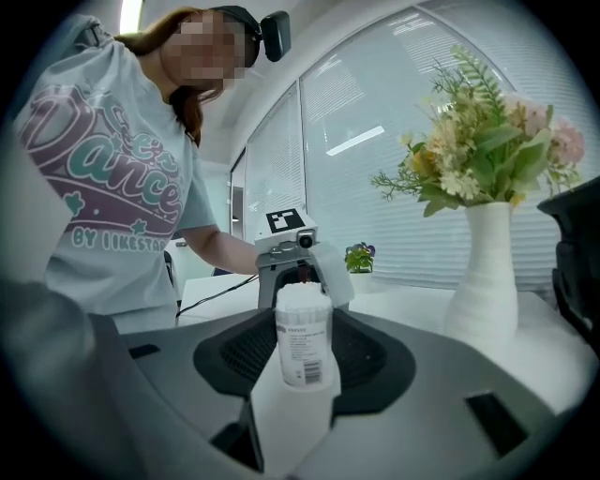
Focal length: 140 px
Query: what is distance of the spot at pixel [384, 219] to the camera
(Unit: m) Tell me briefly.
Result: About 0.483 m from the camera.
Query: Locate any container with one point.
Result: [304, 341]
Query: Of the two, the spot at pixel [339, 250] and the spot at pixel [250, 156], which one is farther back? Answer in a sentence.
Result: The spot at pixel [250, 156] sits farther back.
